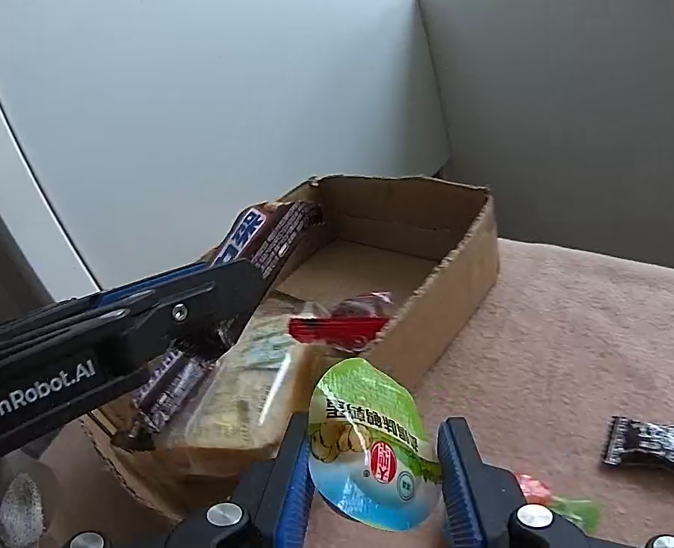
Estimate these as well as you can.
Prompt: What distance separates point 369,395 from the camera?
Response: ~11.5 cm

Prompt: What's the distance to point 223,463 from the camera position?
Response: ~19.8 cm

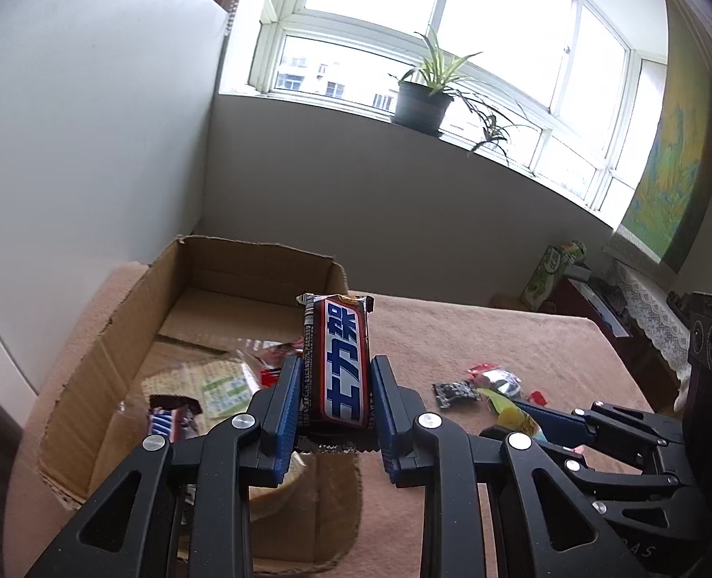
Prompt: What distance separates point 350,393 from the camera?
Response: ~10.8 cm

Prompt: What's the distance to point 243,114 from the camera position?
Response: ~55.2 cm

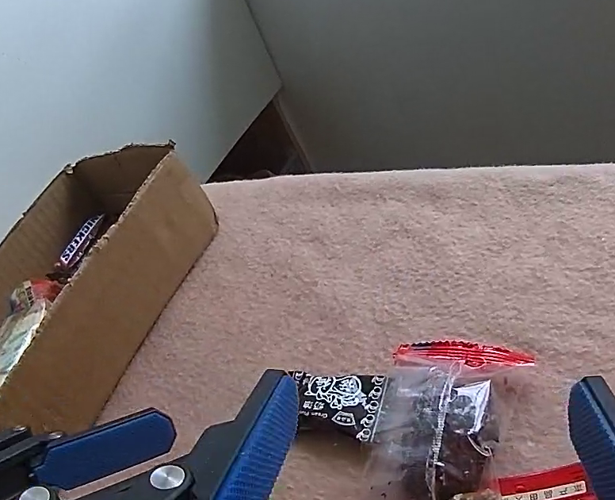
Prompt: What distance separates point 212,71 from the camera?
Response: ~65.7 cm

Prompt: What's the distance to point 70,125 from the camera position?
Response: ~47.8 cm

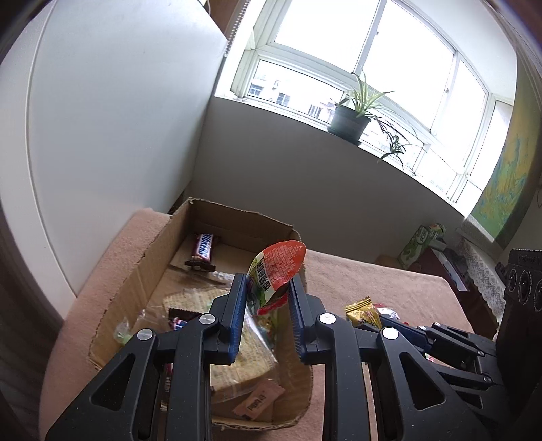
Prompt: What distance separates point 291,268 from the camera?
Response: ~10.2 cm

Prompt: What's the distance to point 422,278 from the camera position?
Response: ~43.4 cm

